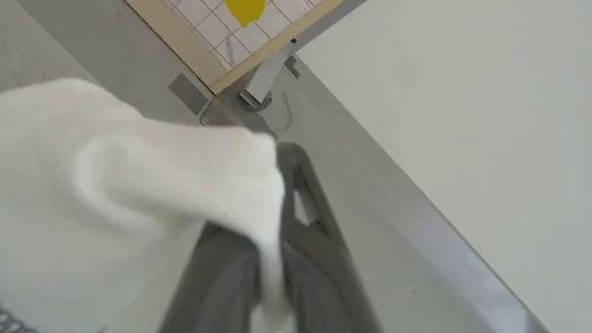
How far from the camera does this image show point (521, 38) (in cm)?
87.7

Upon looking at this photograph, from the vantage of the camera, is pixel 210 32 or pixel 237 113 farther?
pixel 237 113

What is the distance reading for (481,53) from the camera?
0.916 metres

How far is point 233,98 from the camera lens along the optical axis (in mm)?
978

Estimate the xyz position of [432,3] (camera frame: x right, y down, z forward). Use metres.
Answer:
(0.231, -0.277, 0.880)

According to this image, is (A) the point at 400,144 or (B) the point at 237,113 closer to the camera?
(B) the point at 237,113

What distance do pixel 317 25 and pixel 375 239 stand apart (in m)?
0.490

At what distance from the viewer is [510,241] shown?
118.7 centimetres

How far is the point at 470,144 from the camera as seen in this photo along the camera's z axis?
105.2cm

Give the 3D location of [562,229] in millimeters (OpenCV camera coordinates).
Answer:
(536, 125, 1121)

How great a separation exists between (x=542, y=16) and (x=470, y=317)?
2.518 feet

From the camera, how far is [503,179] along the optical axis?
1084 mm

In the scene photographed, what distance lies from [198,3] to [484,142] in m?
0.603

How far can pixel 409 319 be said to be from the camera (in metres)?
1.157

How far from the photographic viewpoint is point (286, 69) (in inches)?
44.91

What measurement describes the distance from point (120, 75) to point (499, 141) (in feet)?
2.320

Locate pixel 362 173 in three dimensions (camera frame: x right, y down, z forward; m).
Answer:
(0.147, 0.014, 1.197)

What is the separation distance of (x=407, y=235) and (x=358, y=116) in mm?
336

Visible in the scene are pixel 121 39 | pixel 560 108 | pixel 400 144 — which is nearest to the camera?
pixel 121 39

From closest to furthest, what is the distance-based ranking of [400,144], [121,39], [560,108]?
[121,39], [560,108], [400,144]

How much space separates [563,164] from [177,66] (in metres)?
0.737

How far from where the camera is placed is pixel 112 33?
0.839 m
